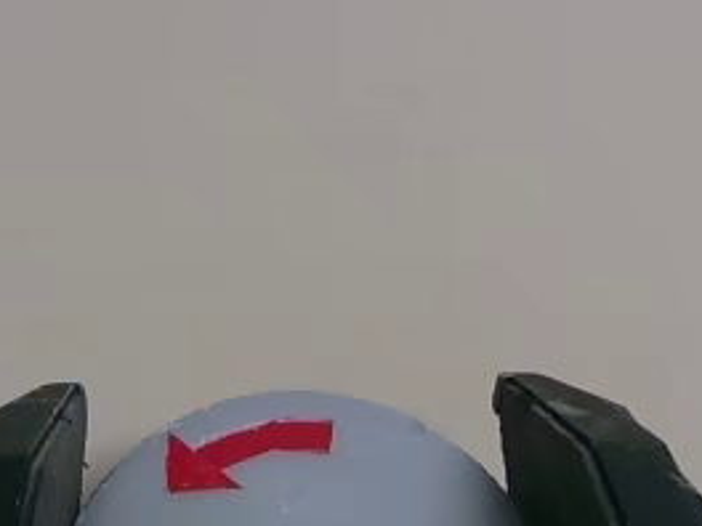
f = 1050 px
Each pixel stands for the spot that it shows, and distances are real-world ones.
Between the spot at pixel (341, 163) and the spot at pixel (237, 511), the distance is 8.4 cm.
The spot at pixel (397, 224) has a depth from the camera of 16.6 cm.
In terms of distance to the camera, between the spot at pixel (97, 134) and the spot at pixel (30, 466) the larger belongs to the spot at pixel (97, 134).
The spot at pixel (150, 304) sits 15.4 cm from the camera.
